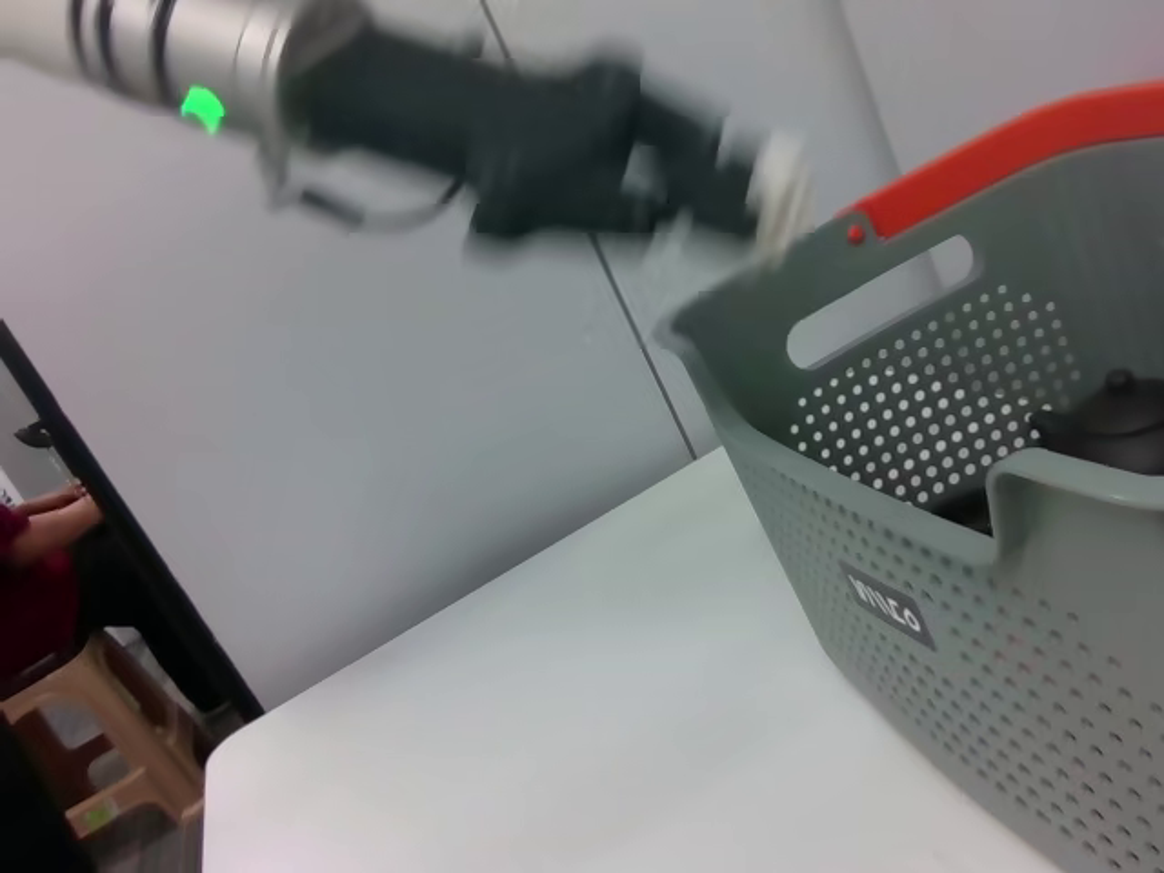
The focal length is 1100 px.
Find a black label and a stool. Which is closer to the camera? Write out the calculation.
Black label: at (895, 608), depth ≈ 38.6 cm
Stool: at (148, 728), depth ≈ 219.5 cm
Compare the depths: 38.6 < 219.5
Closer to the camera: black label
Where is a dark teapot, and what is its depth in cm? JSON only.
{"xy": [1113, 428], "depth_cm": 53.4}
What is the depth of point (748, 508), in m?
0.738
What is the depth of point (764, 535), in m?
0.696
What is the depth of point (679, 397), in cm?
85.6
